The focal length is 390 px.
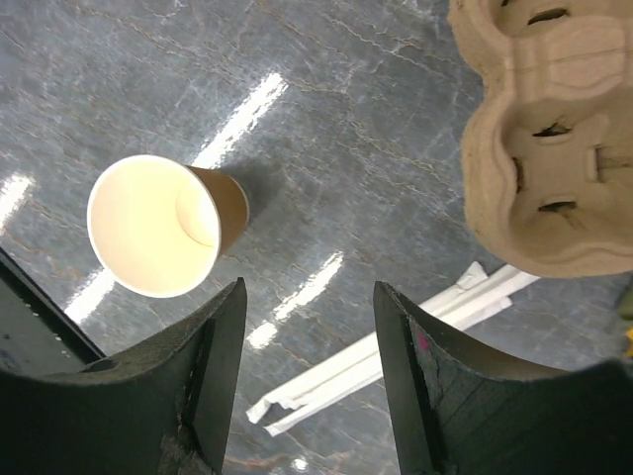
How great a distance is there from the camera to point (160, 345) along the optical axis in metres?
0.088

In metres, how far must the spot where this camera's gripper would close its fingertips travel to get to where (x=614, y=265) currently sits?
0.162

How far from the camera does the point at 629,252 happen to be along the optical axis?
194mm

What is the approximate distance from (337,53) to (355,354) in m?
0.237

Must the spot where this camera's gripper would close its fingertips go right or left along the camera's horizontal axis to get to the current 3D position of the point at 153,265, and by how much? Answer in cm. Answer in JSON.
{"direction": "left", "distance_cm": 10.4}

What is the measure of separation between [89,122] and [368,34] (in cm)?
24.0

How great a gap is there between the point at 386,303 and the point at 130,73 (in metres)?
0.297

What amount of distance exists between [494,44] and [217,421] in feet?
0.668

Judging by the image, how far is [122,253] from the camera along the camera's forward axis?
0.806 ft

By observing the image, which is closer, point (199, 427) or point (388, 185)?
point (199, 427)

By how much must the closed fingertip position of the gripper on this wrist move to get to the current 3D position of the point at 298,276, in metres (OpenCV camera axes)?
(-0.012, 0.011, 0.173)

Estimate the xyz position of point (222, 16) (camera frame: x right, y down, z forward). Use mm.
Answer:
(-70, -168, 291)

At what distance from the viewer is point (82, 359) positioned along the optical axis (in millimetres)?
379

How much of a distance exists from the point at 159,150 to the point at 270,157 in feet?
0.314

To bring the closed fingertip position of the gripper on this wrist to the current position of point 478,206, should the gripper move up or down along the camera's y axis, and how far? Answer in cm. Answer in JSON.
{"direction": "up", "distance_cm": 3.8}

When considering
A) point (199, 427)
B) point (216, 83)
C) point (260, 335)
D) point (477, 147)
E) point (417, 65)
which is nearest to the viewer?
point (199, 427)

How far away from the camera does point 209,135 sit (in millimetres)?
311

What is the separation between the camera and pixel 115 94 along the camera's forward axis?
0.317m

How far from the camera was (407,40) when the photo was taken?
27.2 cm

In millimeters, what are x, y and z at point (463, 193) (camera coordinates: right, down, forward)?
(110, -33, 287)

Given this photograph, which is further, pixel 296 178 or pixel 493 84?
pixel 296 178

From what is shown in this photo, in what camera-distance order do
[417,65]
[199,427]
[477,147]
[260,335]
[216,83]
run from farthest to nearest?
[260,335] → [216,83] → [417,65] → [477,147] → [199,427]

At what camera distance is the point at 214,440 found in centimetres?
10.2

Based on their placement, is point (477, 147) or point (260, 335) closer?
point (477, 147)

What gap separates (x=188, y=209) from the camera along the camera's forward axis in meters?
0.321

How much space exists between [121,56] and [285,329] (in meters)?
0.262

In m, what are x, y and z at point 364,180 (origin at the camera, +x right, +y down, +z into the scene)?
(0.038, -0.044, 0.297)
